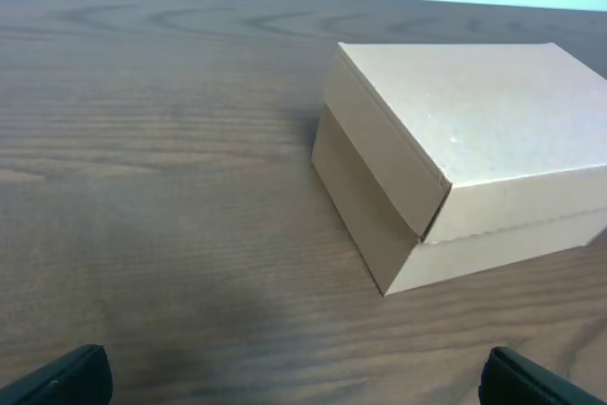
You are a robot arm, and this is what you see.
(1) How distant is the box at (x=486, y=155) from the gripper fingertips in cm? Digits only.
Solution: 15.9
